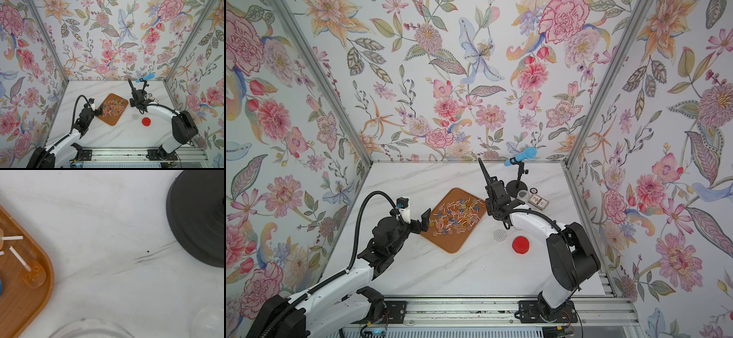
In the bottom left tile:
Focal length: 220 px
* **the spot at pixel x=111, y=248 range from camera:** 22.2 centimeters.
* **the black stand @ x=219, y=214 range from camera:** 23.5 centimeters.
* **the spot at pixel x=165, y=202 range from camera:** 24.9 centimeters.
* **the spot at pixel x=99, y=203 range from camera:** 23.2 centimeters.
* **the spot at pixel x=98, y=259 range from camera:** 21.6 centimeters.
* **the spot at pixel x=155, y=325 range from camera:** 21.2 centimeters.
